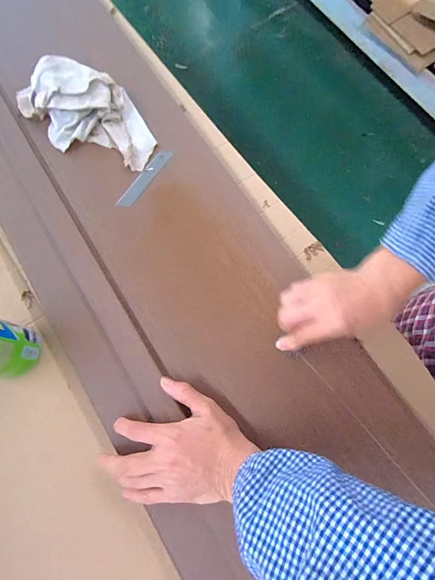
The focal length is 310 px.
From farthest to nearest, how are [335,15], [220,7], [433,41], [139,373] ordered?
[220,7], [335,15], [433,41], [139,373]

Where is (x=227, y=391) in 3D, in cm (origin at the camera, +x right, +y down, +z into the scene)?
(1.1, 11.5, 34.9)

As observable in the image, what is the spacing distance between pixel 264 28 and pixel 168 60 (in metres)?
0.529

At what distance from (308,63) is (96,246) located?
1790mm

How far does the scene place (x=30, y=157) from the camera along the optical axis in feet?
1.376

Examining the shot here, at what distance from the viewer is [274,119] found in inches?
71.06

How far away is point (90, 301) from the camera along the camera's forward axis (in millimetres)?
374

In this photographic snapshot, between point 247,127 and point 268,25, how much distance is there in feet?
1.568

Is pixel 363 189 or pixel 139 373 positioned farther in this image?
pixel 363 189

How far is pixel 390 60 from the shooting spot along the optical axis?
1.271 m

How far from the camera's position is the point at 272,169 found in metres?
1.853

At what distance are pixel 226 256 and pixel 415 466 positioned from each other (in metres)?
0.306

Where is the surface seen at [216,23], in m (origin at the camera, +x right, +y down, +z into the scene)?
(-0.005, -1.407, 1.630)

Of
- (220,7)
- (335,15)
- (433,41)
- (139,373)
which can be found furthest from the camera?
(220,7)

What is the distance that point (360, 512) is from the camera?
0.197 meters

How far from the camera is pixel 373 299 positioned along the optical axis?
11.69 inches

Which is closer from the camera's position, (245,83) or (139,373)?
(139,373)

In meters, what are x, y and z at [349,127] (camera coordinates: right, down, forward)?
(0.694, -0.850, 1.621)

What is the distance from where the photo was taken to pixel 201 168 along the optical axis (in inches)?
16.48

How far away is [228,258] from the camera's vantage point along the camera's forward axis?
1.272 feet

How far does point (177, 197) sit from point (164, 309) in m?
0.152

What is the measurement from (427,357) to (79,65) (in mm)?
707
